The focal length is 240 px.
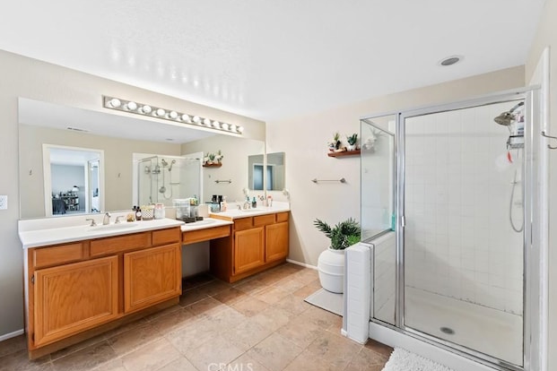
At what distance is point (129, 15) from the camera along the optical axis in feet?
4.77

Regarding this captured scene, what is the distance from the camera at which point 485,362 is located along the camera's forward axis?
59.6 inches

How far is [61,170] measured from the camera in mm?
2131

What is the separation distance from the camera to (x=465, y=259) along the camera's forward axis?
2.49 meters

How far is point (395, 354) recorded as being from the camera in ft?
5.68

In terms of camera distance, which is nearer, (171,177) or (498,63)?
(498,63)

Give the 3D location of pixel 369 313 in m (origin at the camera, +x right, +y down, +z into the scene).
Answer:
(0.76, 1.06, 1.97)

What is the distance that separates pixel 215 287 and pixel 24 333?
161 cm

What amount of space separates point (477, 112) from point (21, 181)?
4.14m

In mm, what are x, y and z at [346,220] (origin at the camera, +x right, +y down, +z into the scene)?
(903, 456, 3132)

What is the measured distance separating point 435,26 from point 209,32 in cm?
150

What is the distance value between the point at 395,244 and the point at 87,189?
2.85 metres

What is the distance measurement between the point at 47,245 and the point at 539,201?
3175 mm

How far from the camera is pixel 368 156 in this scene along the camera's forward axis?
7.63 feet

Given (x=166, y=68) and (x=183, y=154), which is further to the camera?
(x=183, y=154)

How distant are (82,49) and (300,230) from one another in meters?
3.07

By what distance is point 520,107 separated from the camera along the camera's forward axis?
63.9 inches

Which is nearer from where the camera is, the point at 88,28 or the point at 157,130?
the point at 88,28

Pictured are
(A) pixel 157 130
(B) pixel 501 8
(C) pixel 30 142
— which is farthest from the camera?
(A) pixel 157 130

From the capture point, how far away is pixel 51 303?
5.58ft

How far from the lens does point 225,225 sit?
2868 millimetres

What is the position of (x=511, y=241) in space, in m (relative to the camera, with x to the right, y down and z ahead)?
(2.19, 0.53, 2.21)

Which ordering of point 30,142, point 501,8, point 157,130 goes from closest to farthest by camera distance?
1. point 501,8
2. point 30,142
3. point 157,130
